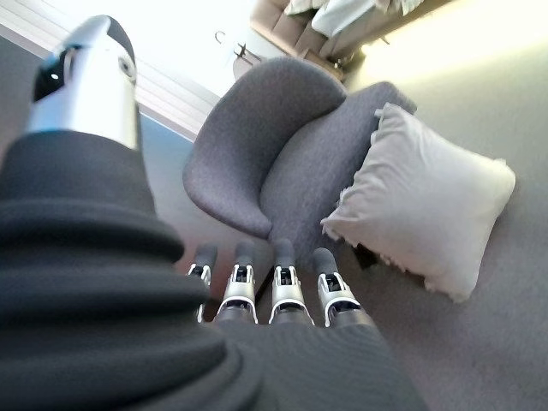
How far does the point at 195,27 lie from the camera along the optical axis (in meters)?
2.033

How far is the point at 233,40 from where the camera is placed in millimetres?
2079

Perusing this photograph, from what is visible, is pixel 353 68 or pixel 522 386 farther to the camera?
pixel 353 68

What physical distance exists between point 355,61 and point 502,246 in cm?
175.9

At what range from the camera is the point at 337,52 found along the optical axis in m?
1.906

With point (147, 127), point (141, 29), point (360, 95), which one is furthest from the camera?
point (141, 29)

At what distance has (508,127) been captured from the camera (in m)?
0.799

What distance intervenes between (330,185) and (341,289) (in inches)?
27.66

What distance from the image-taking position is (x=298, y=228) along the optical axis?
0.791m

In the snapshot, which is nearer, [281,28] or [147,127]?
[147,127]

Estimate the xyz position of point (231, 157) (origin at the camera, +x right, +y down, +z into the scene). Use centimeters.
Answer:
(-10.3, -14.9, 129.1)

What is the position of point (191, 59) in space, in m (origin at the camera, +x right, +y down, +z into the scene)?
(-0.470, -0.995, 2.076)

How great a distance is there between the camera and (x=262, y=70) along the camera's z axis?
1.110 m

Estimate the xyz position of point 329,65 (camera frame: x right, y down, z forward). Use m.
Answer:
(0.584, -0.934, 2.034)

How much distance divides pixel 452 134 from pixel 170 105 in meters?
1.837

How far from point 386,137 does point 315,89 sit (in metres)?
0.365

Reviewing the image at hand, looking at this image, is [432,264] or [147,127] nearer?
[432,264]

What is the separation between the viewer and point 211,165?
1251mm

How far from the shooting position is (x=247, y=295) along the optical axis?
112mm

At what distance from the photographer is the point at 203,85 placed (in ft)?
7.015

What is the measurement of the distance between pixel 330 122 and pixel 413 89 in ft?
2.097

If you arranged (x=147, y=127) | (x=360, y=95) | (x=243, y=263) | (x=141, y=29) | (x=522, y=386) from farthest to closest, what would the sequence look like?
(x=141, y=29)
(x=147, y=127)
(x=360, y=95)
(x=522, y=386)
(x=243, y=263)

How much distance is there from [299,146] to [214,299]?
104.7cm
